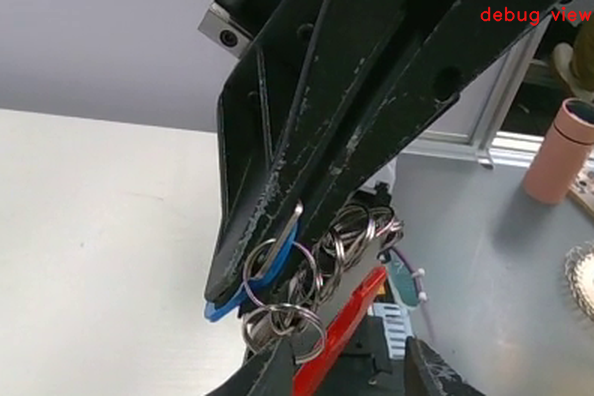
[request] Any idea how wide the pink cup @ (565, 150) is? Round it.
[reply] About 0.06 metres
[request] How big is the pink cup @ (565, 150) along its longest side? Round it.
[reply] About 0.15 metres
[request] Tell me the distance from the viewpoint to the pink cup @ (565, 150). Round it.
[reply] About 0.78 metres
